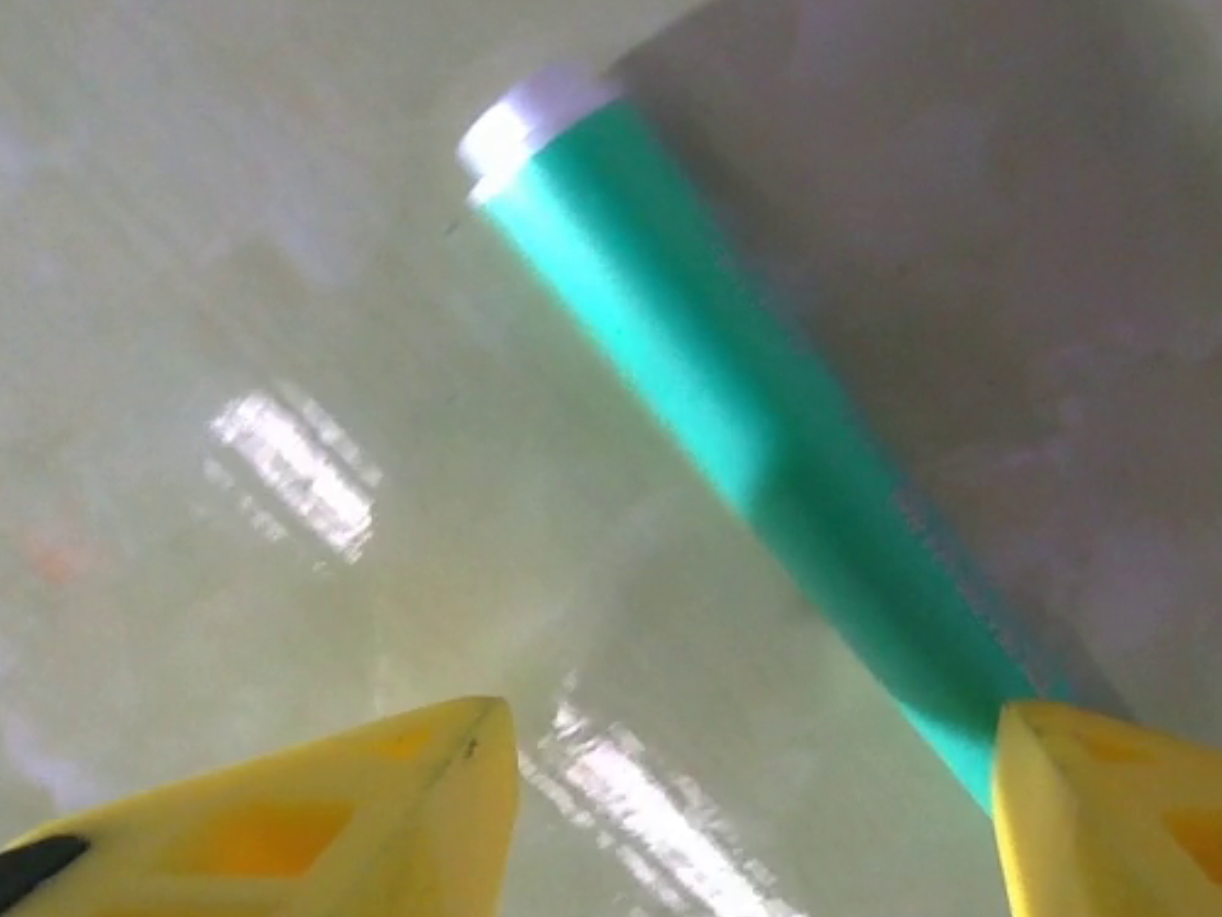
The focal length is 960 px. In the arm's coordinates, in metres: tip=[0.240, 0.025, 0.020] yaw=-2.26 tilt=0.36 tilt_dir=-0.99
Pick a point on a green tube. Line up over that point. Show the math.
Green tube: pixel (719, 390)
Going straight down, the gripper lands at: (744, 645)
Gap right in the image ~ -0.003 m
Gap up in the image ~ 0.031 m
Image right, in the arm's axes = (cos(yaw), sin(yaw)) = (cos(-2.26), sin(-2.26)) = (-0.636, -0.772)
Image up, in the arm's axes = (-sin(yaw), cos(yaw)) = (0.772, -0.636)
Move = gap right * image right + gap up * image up = -0.003 * (-0.636, -0.772) + 0.031 * (0.772, -0.636) = (0.026, -0.017) m
Target = tip + move = (0.240, 0.025) + (0.026, -0.017) = (0.266, 0.008) m
Distance to move = sqrt(0.026**2 + (-0.017)**2) = 0.031 m
Lined up already (within 0.02 m)? 0.031 >= 0.02, so no
